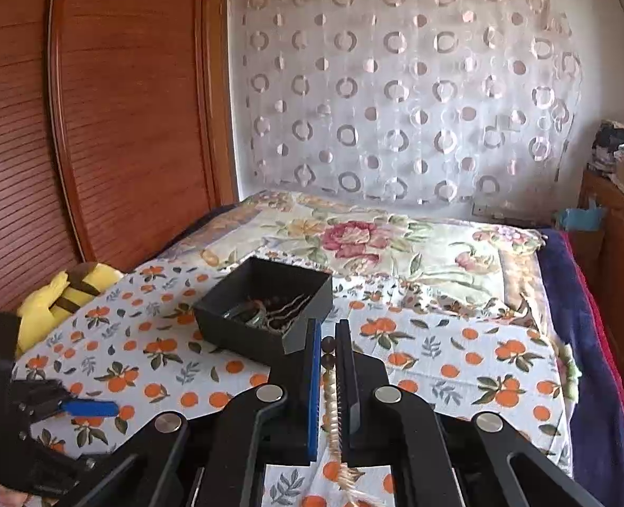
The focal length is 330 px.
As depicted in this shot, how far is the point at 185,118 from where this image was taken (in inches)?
47.43

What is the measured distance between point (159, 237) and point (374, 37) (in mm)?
1686

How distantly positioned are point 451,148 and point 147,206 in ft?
5.645

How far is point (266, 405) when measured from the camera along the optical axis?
0.072 meters

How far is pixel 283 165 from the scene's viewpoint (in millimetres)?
2312

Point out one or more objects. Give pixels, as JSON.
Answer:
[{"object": "beaded necklace", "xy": [330, 409]}]

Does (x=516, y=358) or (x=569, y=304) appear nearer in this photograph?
(x=516, y=358)

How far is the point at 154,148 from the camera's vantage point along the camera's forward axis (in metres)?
1.089

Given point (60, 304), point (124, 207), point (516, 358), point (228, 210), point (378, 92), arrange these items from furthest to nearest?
point (378, 92) → point (228, 210) → point (124, 207) → point (60, 304) → point (516, 358)

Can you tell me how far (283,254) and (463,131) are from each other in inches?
55.51

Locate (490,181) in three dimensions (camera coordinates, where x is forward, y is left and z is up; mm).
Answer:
(1803, -1126, 453)

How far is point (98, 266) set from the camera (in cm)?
67.2

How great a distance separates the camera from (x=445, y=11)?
4.679ft

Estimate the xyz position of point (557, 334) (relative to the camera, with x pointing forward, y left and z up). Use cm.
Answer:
(66.9, -65.4, -22.1)

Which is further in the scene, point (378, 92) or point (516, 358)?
point (378, 92)

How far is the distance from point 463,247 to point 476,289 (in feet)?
0.886

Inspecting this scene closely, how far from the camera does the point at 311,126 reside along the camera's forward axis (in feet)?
6.901

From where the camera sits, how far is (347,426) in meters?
0.071
